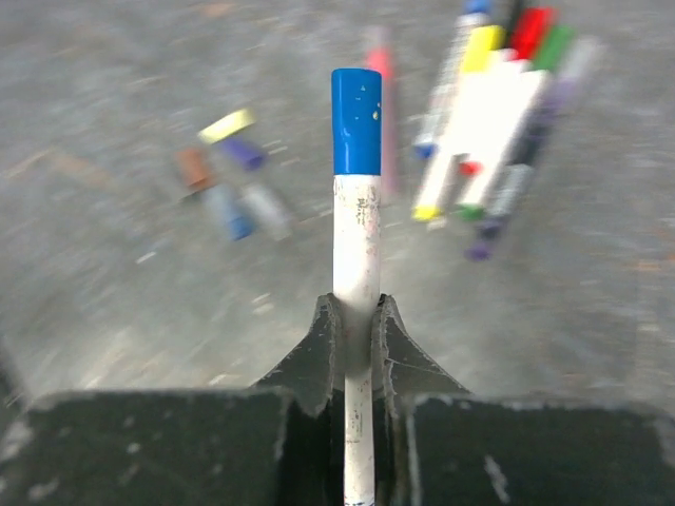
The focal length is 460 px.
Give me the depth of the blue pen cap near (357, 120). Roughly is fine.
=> Approximately 13 centimetres.
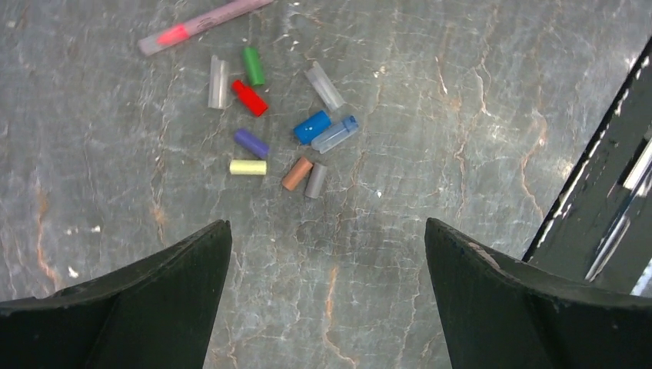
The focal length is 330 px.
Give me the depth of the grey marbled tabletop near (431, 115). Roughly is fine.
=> Approximately 30 centimetres.
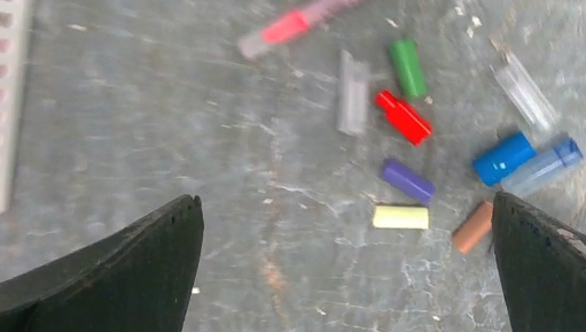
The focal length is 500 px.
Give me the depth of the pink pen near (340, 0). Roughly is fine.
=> Approximately 25 centimetres.
